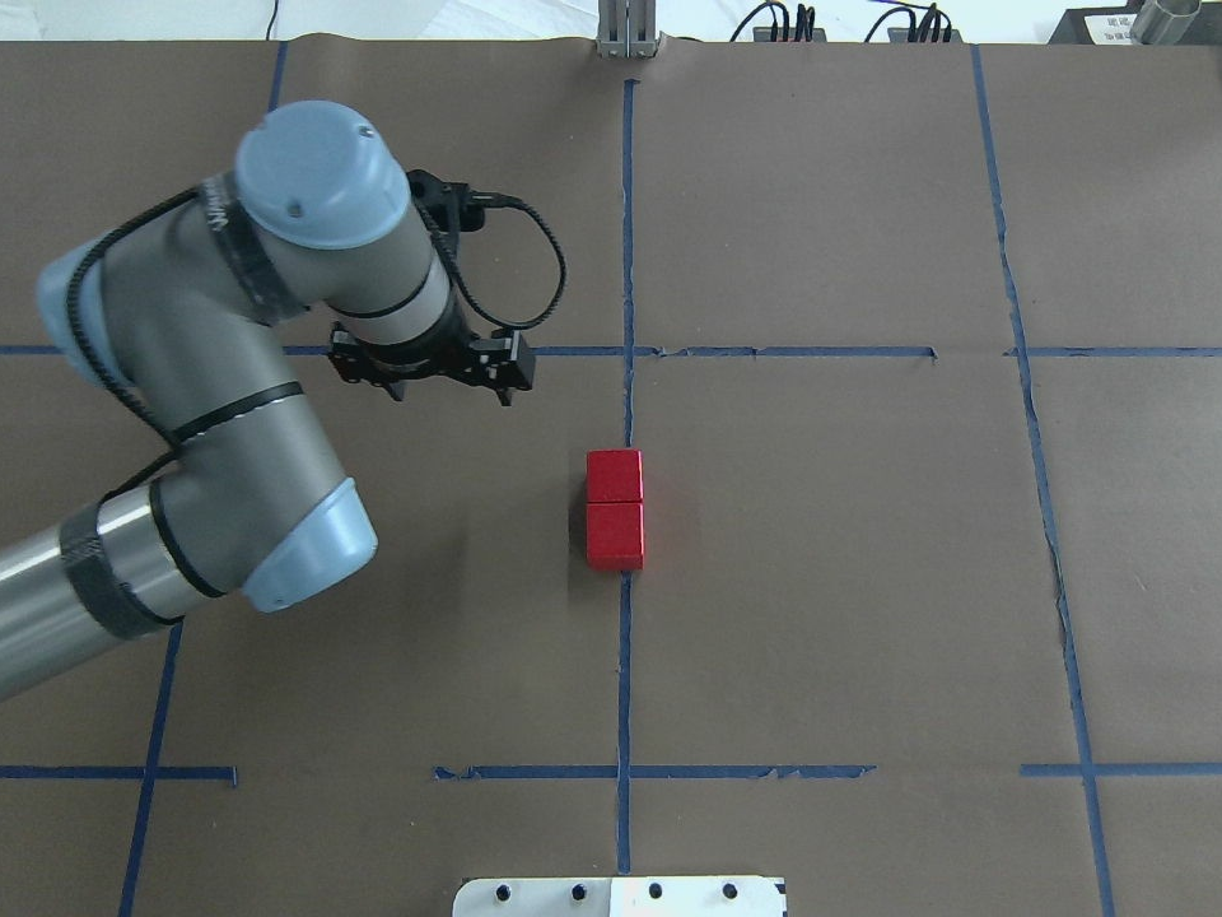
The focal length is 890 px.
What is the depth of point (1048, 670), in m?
0.790
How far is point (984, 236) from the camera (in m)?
0.947
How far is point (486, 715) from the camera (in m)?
0.770
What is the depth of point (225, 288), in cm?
46.2
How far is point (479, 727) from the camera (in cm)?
76.6
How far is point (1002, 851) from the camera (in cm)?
73.6
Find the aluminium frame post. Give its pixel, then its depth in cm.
(624, 28), 99.2 cm
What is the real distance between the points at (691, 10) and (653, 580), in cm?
81.0
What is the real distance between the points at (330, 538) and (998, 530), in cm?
61.2
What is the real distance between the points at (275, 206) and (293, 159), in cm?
2.6
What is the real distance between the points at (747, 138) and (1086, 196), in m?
0.374
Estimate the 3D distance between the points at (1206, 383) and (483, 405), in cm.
72.1
